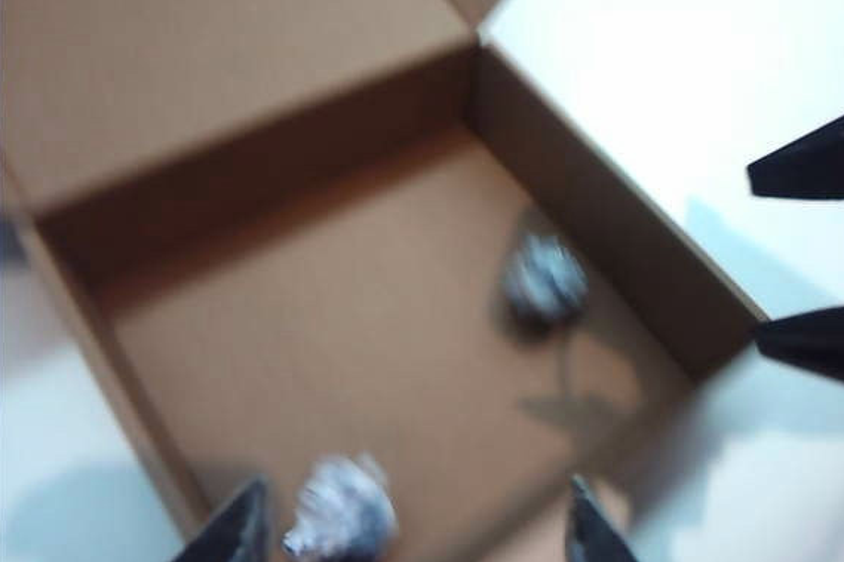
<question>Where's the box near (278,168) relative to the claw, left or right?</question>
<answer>left</answer>
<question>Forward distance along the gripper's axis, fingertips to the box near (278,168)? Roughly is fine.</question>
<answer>about 0.21 meters</answer>
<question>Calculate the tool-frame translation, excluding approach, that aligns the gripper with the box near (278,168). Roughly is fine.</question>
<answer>0.08 meters left, 0.04 meters down</answer>
